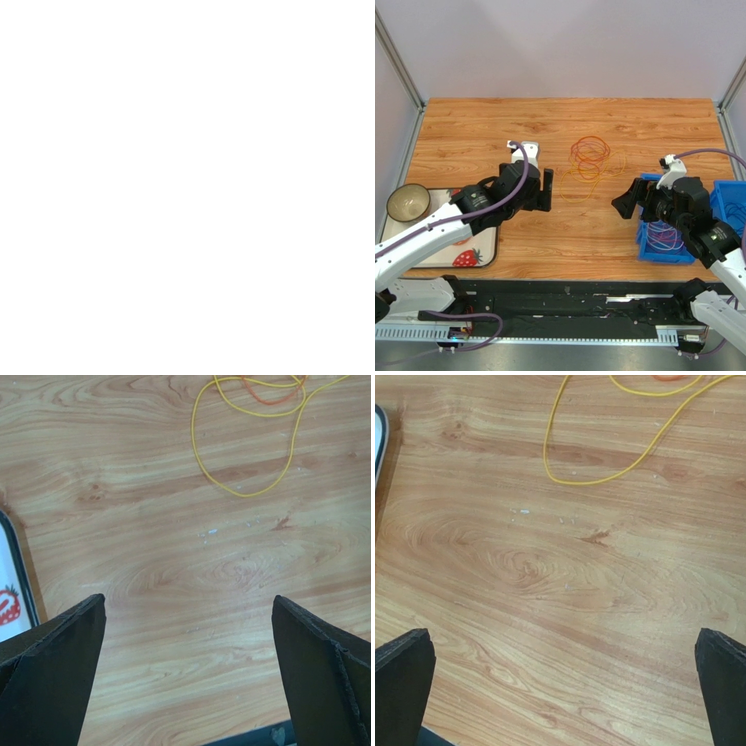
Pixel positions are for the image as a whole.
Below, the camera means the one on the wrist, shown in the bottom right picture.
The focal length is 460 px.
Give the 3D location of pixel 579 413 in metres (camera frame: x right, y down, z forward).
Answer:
(0.016, -0.121, 0.389)

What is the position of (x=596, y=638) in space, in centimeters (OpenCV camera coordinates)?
(2.7, 5.9, 34.6)

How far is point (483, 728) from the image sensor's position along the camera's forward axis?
38.3 centimetres

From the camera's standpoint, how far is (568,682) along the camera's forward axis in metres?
0.35

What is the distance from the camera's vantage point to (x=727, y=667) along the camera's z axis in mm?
117

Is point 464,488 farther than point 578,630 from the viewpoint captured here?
Yes

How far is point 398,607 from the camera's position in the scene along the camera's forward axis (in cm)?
45.8

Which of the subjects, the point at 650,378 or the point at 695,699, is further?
the point at 650,378

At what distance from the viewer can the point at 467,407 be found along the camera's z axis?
17.94 inches

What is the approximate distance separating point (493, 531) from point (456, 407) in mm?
141

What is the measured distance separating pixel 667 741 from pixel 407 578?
290mm

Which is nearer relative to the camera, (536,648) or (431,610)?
(536,648)

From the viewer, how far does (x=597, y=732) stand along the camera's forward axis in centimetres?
33.2

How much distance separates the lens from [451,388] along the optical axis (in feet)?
1.54

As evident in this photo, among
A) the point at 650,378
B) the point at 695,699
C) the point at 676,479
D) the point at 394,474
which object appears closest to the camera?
the point at 695,699

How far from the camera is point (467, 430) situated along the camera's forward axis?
1.478 feet

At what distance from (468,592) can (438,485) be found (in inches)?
4.57

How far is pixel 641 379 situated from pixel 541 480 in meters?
0.11

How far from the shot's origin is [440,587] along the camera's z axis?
434 millimetres

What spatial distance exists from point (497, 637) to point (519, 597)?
0.132ft

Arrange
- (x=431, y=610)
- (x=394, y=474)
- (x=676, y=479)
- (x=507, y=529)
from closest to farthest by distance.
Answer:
(x=676, y=479) → (x=507, y=529) → (x=431, y=610) → (x=394, y=474)

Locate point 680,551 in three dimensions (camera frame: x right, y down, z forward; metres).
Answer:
(0.084, -0.006, 0.326)

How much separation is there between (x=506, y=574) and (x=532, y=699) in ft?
0.35
